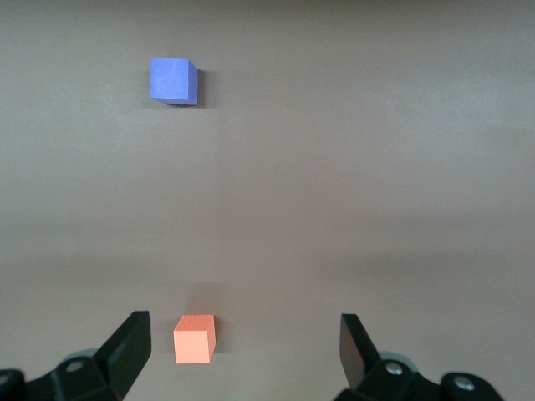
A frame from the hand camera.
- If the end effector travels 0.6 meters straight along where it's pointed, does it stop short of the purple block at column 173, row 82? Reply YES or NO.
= NO.
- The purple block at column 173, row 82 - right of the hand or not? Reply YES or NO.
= NO.
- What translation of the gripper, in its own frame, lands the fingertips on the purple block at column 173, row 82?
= 0.134 meters left, 0.204 meters up, 0.359 meters forward.
